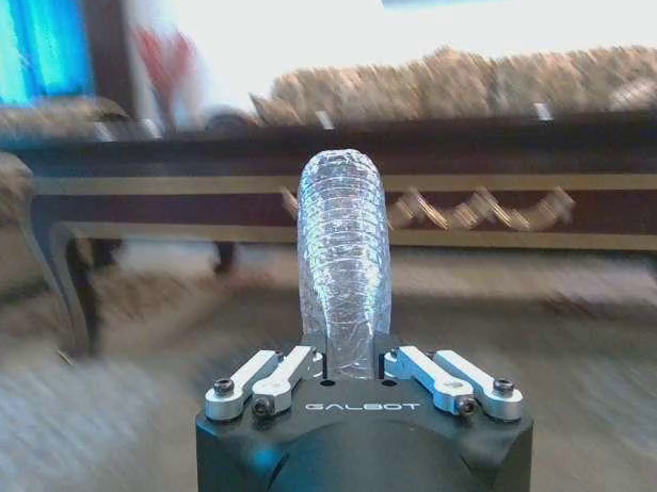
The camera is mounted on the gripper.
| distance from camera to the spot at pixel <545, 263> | 166.8 cm |
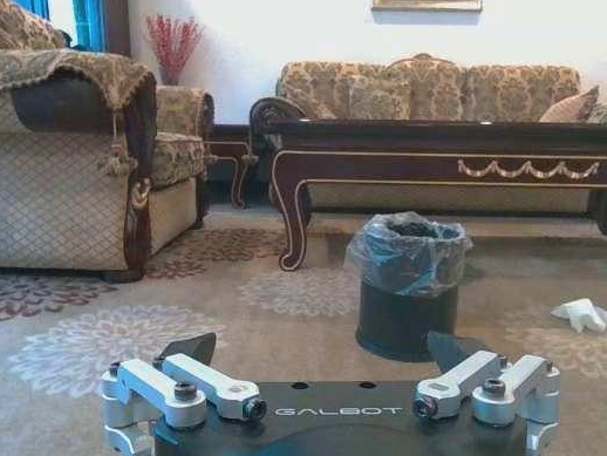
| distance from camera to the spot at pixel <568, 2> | 332.8 cm |
